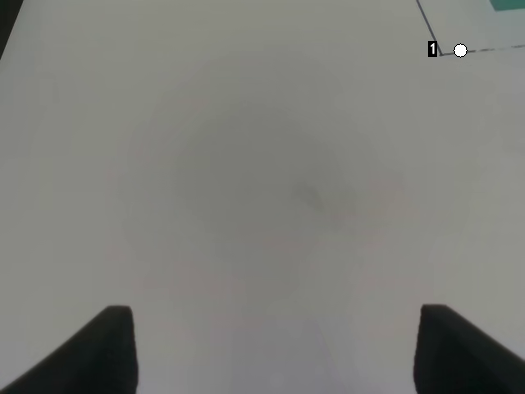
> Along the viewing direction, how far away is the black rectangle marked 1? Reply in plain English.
I'd say 459 mm.
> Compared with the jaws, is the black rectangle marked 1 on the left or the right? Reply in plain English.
Right, I think.
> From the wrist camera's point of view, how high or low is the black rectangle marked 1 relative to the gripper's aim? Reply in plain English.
A correction of 50 mm up.
